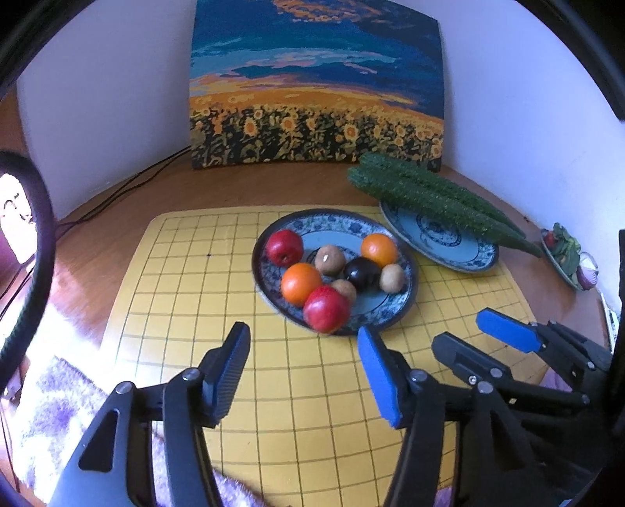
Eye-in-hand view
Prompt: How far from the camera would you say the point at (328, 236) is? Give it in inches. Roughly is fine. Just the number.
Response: 10

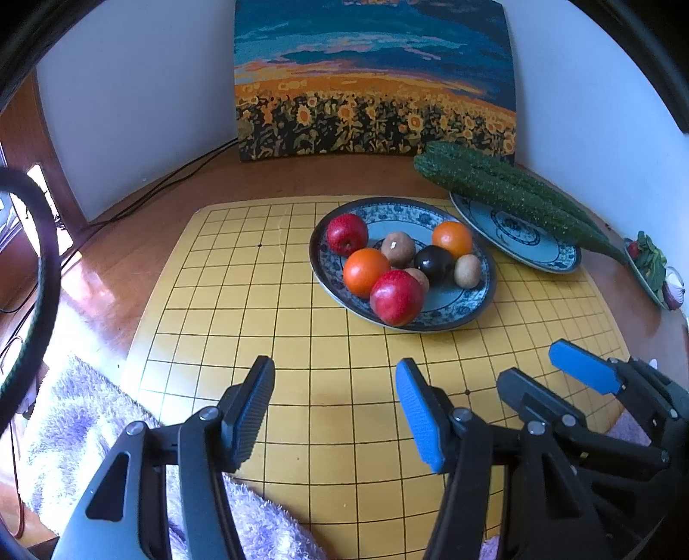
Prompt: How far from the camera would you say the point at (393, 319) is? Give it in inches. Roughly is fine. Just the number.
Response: 5

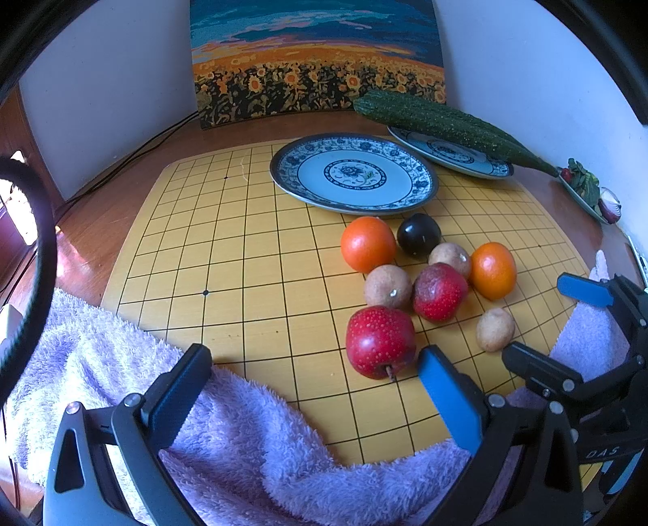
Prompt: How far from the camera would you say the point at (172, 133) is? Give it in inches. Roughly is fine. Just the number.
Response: 14

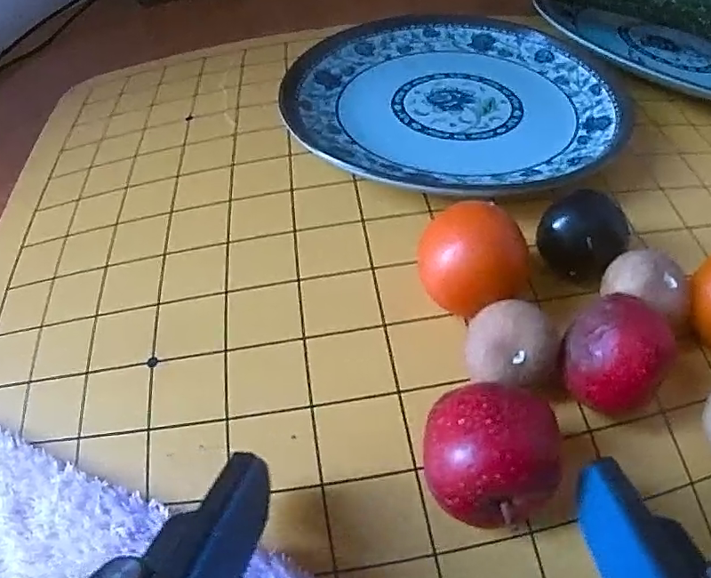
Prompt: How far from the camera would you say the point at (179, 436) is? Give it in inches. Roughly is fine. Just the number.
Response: 6

